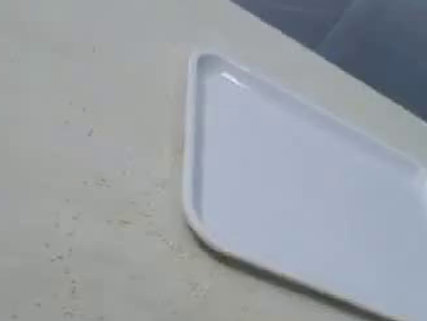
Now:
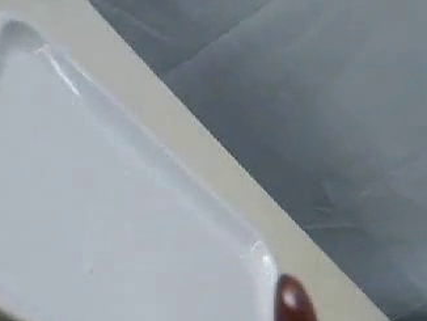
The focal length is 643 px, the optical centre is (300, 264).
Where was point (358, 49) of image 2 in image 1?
out of view
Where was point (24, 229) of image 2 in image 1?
[245, 204]
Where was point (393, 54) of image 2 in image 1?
out of view
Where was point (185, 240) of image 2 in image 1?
[359, 184]
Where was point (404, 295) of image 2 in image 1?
out of view
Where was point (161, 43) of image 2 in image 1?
[312, 17]
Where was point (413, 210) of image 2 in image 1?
out of view
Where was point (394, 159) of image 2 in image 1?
out of view
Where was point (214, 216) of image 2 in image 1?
[380, 158]
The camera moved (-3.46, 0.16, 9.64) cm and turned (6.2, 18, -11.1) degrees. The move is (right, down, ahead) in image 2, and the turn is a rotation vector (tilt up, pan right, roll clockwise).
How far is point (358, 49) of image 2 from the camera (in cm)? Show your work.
In image 1: out of view, so can't triangulate
Estimated depth ≈ 63.0 cm
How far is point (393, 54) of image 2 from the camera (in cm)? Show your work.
In image 1: out of view, so can't triangulate
Estimated depth ≈ 63.8 cm
